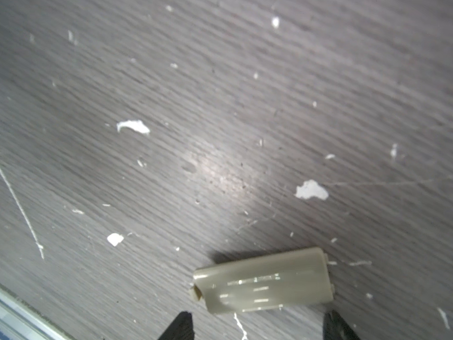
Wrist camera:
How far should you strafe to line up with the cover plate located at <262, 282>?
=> 0.1 inches to the right
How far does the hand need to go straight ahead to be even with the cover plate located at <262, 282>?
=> 0.3 inches
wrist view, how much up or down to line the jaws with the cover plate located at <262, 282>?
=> 0.6 inches up
